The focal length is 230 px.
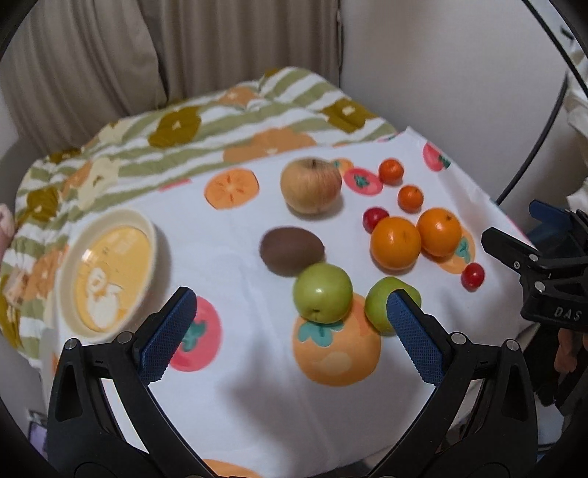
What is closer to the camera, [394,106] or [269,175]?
[269,175]

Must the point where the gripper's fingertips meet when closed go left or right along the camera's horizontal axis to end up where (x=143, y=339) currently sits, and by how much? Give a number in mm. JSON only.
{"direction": "left", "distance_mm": 56}

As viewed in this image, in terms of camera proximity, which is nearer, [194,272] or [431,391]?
[431,391]

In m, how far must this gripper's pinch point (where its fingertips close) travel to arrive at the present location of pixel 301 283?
0.058

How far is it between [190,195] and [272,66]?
1167 millimetres

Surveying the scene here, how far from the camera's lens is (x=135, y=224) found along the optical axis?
0.865 feet

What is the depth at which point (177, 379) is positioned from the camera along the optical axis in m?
0.164

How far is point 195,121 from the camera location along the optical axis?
2.443 ft

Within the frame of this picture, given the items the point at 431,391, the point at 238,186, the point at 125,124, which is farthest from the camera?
the point at 125,124

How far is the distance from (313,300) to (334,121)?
746 millimetres

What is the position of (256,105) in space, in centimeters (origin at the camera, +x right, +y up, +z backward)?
(-15.0, 50.4, -85.5)

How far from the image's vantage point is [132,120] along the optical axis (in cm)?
84.3

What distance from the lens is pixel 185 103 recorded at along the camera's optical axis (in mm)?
977

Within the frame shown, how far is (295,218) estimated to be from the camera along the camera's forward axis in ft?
0.925

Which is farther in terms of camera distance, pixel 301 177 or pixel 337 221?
pixel 337 221

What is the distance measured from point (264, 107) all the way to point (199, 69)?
0.589 meters

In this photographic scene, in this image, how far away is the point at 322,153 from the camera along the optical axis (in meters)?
0.367

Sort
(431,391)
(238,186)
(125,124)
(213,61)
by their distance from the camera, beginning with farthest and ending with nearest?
(213,61) → (125,124) → (238,186) → (431,391)

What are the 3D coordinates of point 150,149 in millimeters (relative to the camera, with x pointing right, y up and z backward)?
(-553, 295, -727)

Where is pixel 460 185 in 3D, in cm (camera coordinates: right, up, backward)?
(25.3, 5.9, -26.9)

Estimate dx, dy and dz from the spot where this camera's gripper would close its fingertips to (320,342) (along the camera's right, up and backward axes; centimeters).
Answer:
(2.6, -7.5, -6.1)

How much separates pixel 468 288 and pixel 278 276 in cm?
23.3

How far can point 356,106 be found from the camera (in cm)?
78.3

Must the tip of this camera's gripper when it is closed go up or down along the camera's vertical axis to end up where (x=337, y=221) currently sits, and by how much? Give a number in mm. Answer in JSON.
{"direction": "up", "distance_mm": 39}

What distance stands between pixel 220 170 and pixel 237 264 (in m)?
0.179

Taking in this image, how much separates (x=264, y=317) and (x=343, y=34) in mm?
1449

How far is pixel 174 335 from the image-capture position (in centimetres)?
8.2
